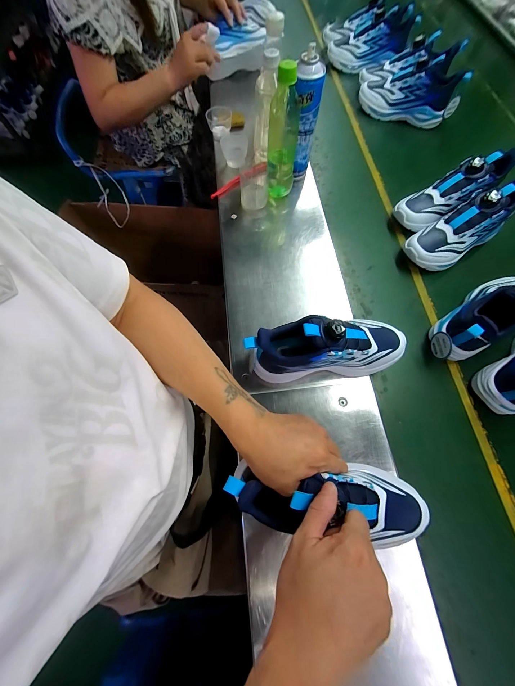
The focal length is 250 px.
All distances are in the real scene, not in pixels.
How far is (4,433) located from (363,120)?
3.424 ft

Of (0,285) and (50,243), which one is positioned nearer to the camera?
(0,285)

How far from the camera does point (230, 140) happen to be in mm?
621

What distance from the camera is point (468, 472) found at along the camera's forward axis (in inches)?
15.42

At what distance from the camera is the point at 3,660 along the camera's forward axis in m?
0.151

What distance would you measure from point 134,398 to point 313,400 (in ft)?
0.884

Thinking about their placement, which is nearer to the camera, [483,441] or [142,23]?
[483,441]

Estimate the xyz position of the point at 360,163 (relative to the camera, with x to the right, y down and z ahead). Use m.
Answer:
(0.276, -0.482, 0.663)

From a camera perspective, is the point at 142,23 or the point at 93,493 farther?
the point at 142,23

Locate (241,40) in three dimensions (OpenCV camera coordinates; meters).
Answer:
(-0.045, -0.844, 0.689)

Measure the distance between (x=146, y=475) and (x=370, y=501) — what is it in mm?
255

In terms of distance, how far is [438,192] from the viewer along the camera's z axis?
523 millimetres

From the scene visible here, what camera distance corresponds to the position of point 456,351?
428mm

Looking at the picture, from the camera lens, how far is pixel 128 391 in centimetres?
25.5

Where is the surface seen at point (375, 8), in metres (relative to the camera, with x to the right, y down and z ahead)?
(0.354, -1.004, 0.742)

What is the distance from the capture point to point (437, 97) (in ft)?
2.135

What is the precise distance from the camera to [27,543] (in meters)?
0.155

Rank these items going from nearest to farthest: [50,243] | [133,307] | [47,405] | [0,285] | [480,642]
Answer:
[0,285], [47,405], [50,243], [133,307], [480,642]

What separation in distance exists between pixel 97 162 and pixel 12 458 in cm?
104.7

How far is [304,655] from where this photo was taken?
0.177m

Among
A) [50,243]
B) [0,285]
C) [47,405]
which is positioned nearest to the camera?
[0,285]

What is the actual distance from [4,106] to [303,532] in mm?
2629

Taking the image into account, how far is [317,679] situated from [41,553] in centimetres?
20.8
